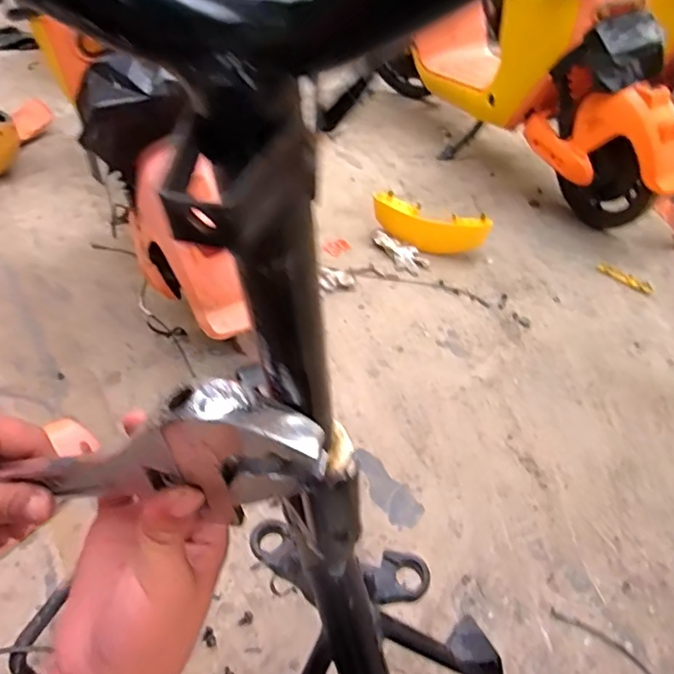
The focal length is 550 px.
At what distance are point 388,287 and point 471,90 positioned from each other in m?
0.950

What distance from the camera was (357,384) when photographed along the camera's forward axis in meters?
1.077

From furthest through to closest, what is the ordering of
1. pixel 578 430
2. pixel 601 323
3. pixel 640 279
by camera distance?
pixel 640 279 → pixel 601 323 → pixel 578 430

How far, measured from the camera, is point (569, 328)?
131.3 centimetres

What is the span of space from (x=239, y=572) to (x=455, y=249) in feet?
3.244

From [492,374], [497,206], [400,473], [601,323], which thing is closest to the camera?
[400,473]

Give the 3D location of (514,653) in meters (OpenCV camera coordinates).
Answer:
(0.236, 0.422, 0.729)

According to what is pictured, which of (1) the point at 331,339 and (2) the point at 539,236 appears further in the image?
(2) the point at 539,236

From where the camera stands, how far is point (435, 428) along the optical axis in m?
1.032

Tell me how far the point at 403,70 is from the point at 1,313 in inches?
80.03

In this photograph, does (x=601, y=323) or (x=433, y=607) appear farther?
(x=601, y=323)

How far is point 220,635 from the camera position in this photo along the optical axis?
72.0cm

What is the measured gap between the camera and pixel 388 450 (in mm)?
976

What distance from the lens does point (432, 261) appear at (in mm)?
1451

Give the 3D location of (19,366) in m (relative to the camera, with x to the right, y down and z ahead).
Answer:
(-0.633, 0.059, 1.086)

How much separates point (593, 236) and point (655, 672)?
3.995 ft

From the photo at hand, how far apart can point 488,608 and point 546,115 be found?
142.9 cm

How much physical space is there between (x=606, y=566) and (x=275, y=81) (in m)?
0.929

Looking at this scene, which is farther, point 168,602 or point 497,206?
point 497,206

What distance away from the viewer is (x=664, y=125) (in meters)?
1.349

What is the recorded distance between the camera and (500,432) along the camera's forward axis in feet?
3.361

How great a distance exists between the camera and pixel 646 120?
1.364 metres

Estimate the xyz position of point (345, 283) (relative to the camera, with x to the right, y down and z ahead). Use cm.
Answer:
(2.2, -12.9, 131.7)
